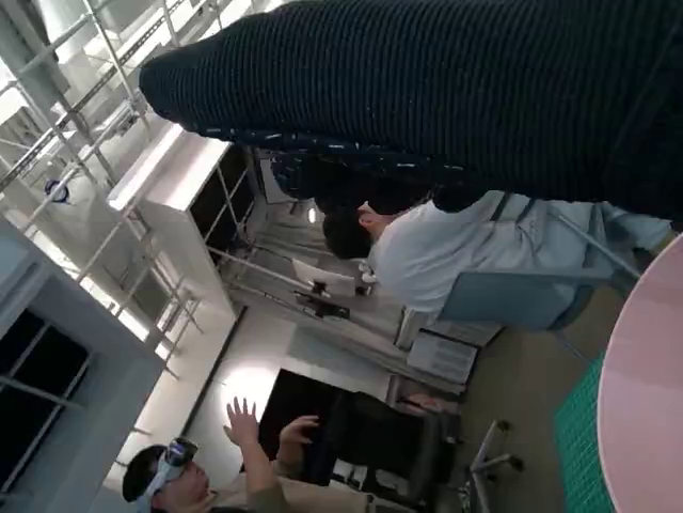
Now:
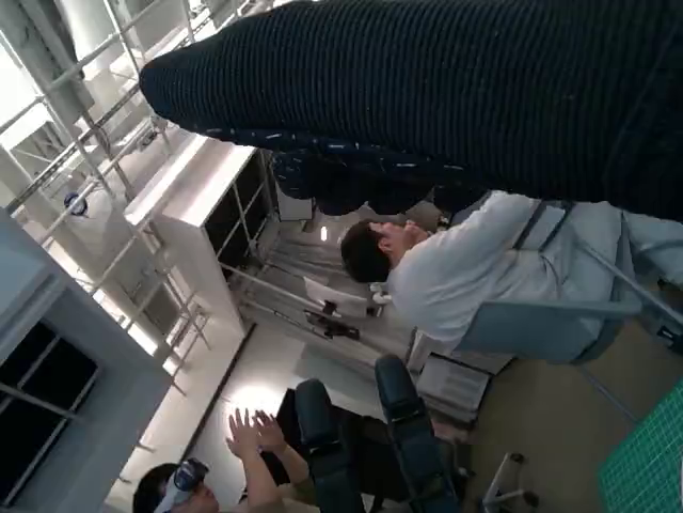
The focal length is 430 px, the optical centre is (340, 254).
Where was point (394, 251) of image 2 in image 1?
[375, 227]
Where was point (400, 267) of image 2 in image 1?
[381, 242]
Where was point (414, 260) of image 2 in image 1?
[394, 233]
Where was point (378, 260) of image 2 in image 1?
[359, 235]
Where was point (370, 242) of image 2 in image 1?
[352, 218]
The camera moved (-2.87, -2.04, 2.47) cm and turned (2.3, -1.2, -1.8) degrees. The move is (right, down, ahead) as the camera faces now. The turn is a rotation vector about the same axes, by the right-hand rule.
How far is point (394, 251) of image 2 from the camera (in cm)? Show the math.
In image 1: (375, 227)
Lens distortion: small
Without the rotation = (375, 227) rotated by (-2.3, 1.2, 1.8) degrees = (385, 246)
Disparity in x = 385 - 394 = -9 px, too small to triangulate
Depth ≈ 144.9 cm
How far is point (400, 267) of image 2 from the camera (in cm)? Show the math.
In image 1: (381, 242)
Lens distortion: small
Without the rotation = (381, 242) rotated by (-2.3, 1.2, 1.8) degrees = (390, 261)
Disparity in x = 390 - 400 = -10 px
Pixels from centre = 390 - 340 = 50 px
Depth = (focal length · move right - pixels from centre · move ahead) / disparity = (430 · (-2.87) - 50 · 2.47) / (-10) = (-1234.1 - 123.5) / (-10) = -1357.6 / (-10) = 135.8 cm
